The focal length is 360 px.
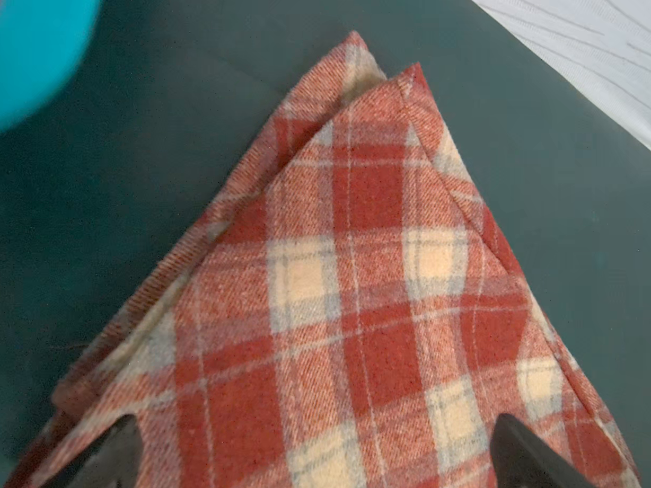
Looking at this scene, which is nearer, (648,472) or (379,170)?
(379,170)

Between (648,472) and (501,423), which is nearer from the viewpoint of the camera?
(501,423)

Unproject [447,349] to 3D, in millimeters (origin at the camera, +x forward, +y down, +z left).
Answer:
(232, 63, -78)

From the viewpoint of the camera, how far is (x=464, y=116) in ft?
0.963

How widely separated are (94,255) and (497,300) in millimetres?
246

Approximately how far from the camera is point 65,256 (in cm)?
14.7

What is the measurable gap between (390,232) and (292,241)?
6.5 centimetres

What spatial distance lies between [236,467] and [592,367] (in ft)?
1.127

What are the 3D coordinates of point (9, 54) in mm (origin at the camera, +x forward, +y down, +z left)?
(61, -31, 56)

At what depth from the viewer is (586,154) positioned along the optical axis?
389 mm

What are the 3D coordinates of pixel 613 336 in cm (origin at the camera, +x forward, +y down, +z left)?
(37.0, 8.7, -29.1)

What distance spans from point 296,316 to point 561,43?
392mm

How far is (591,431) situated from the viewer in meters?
0.290

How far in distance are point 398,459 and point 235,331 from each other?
11.7 cm

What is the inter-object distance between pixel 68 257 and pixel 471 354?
236 millimetres

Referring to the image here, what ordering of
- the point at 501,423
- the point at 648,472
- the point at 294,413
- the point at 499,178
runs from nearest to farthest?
the point at 501,423 < the point at 294,413 < the point at 499,178 < the point at 648,472

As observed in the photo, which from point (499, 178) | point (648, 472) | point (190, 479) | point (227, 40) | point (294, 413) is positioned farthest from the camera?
point (648, 472)

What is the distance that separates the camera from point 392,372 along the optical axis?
0.208 meters

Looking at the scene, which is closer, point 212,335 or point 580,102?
point 212,335

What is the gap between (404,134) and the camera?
8.85 inches

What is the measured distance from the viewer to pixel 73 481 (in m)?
0.070

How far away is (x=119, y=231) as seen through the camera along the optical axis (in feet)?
0.520

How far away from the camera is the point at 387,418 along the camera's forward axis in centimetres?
20.2
